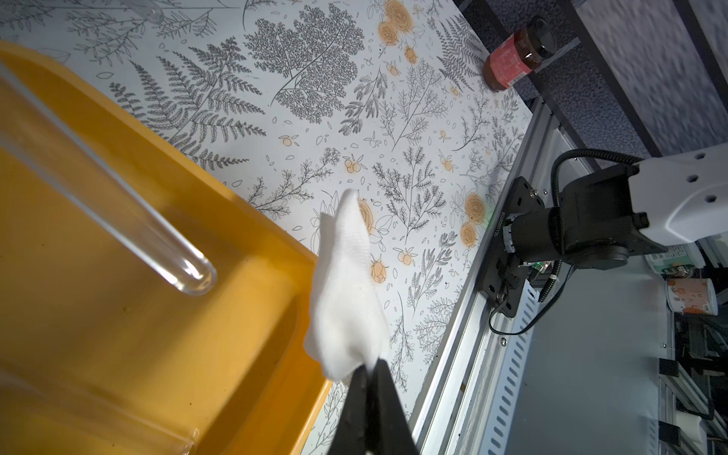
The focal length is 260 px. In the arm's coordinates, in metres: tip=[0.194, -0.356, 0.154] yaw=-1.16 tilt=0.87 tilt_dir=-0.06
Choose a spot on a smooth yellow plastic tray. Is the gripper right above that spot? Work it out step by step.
Smooth yellow plastic tray: pixel (253, 315)
Going straight down, the gripper lands at: (292, 336)
Error right in the picture ≈ -0.031 m
Error up in the picture ≈ 0.016 m
Picture right, in the arm's axes = (cos(yaw), sin(yaw)) = (cos(-1.16), sin(-1.16)) = (0.399, -0.917)
Picture up, in the arm's axes = (-sin(yaw), cos(yaw)) = (0.917, 0.399)
Move = error right × picture right + error up × picture up = -0.031 × (0.399, -0.917) + 0.016 × (0.917, 0.399) = (0.002, 0.035) m
Target = tip + move = (0.194, -0.356) + (0.002, 0.035) = (0.196, -0.321) m
Length of the move = √(0.002² + 0.035²) = 0.035 m
Lined up (within 0.02 m)? 0.035 ≥ 0.02, so no
